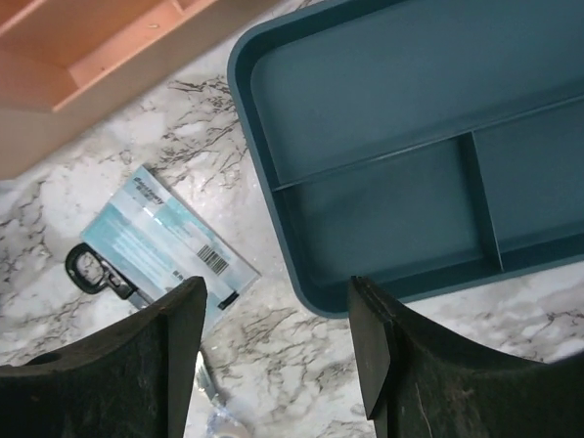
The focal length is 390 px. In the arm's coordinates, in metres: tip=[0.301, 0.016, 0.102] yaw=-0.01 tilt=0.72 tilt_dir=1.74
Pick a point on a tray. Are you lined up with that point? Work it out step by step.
Tray: pixel (381, 87)
Spot straight below the gripper: (298, 247)
Gap right in the picture ≈ 0.043 m
Gap up in the picture ≈ 0.087 m
Picture right, in the arm's axes = (cos(yaw), sin(yaw)) = (cos(-0.01), sin(-0.01)) = (1.000, -0.010)
Picture up, in the arm's axes = (-sin(yaw), cos(yaw)) = (0.010, 1.000)
Move = gap right × picture right + gap up × picture up = 0.043 × (1.000, -0.010) + 0.087 × (0.010, 1.000) = (0.044, 0.087) m
Target = tip + move = (0.301, 0.016) + (0.044, 0.087) = (0.345, 0.103) m
Length of the move = √(0.044² + 0.087²) = 0.097 m
Lined up (within 0.02 m)? 0.097 ≥ 0.02, so no
